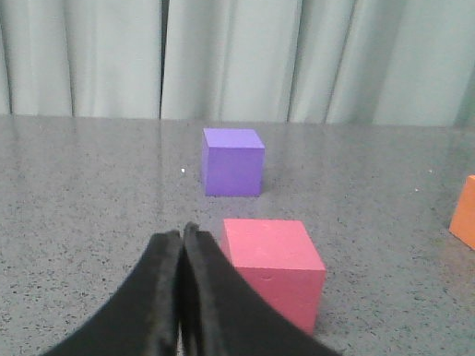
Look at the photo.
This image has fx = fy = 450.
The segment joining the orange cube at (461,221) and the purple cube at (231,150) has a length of 22.9 cm.
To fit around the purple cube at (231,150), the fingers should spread 6.6 cm.
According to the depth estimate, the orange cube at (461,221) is 43.5 cm from the camera.
